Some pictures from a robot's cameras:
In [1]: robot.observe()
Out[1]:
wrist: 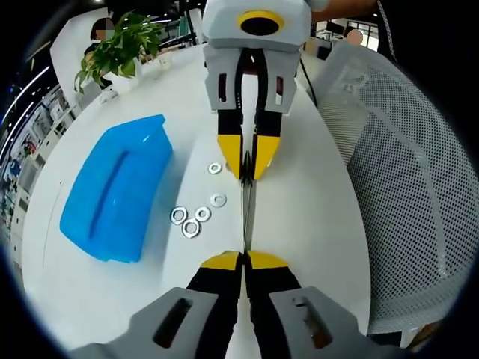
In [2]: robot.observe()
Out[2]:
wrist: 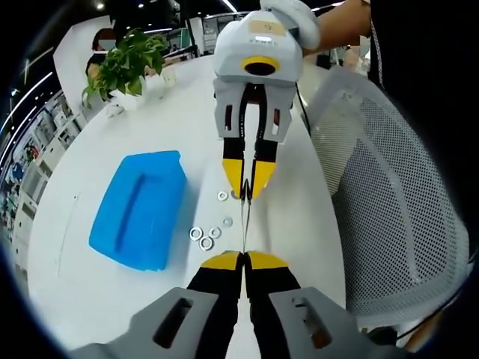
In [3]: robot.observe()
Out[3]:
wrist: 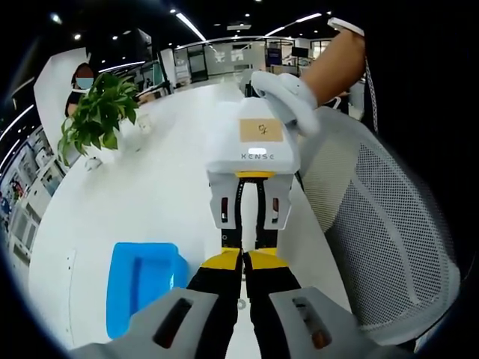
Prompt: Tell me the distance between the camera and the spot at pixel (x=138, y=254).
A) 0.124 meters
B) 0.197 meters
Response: B) 0.197 meters

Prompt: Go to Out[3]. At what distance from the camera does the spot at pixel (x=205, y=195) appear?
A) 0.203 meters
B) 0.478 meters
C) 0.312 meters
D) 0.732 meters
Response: C) 0.312 meters

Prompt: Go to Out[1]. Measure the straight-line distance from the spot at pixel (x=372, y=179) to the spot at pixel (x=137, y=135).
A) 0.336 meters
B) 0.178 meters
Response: A) 0.336 meters

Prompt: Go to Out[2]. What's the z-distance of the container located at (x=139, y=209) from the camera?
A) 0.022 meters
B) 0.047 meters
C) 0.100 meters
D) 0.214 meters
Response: D) 0.214 meters

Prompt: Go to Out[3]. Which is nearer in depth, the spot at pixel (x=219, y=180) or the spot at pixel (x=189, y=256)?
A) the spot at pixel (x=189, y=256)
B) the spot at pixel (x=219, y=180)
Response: B) the spot at pixel (x=219, y=180)

